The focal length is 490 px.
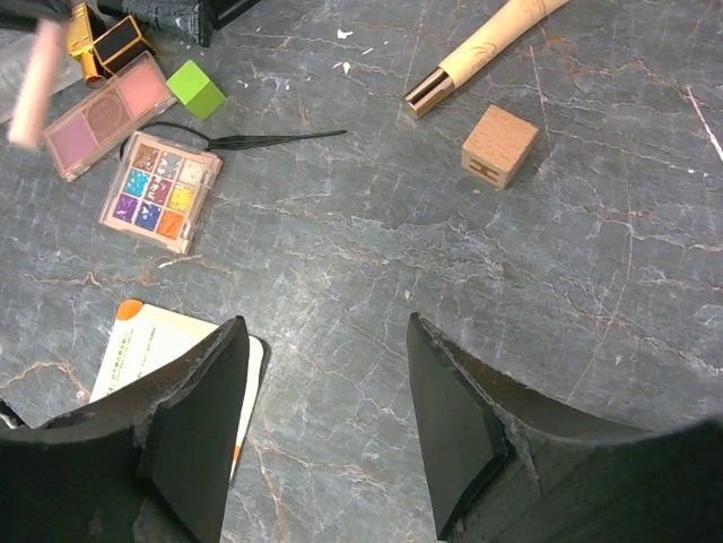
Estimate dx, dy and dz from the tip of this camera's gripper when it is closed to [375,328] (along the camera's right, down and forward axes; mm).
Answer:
(19, 17, 147)

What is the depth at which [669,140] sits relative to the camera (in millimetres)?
284

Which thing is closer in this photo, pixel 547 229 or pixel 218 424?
pixel 218 424

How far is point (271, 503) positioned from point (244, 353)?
0.19m

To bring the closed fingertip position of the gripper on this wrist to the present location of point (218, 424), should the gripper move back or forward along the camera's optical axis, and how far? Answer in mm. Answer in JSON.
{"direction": "back", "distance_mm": 41}

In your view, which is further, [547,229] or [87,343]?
[87,343]

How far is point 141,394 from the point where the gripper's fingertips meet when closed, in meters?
0.07

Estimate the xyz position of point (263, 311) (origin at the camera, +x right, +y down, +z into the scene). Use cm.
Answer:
(-6.3, 2.6, 31.1)

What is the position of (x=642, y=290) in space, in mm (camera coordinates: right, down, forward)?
(152, 10, 274)

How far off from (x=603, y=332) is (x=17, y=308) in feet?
1.30

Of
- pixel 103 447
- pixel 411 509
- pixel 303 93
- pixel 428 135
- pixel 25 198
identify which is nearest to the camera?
pixel 103 447

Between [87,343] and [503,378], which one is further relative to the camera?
[87,343]

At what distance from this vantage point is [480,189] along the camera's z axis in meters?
0.30

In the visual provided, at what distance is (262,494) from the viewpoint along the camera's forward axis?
292 millimetres

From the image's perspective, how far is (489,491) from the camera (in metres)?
0.07

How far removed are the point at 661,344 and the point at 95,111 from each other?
0.40 m

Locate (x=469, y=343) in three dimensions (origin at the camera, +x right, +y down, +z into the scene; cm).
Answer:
(6.2, 4.1, 28.5)

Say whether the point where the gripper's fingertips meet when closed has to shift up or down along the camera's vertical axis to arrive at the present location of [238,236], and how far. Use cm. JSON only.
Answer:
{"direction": "up", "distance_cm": 4.0}

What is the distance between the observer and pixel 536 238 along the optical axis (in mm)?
288

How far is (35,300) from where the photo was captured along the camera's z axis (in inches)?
13.57

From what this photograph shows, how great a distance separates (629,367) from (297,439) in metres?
0.19

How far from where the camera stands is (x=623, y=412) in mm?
266

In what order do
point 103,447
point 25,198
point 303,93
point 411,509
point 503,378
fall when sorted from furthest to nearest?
point 25,198 > point 303,93 > point 411,509 > point 503,378 > point 103,447

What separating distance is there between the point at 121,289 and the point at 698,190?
0.36 m

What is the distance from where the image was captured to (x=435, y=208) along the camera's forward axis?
30.2 centimetres

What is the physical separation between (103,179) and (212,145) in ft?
0.30

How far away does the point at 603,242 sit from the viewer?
11.07 inches
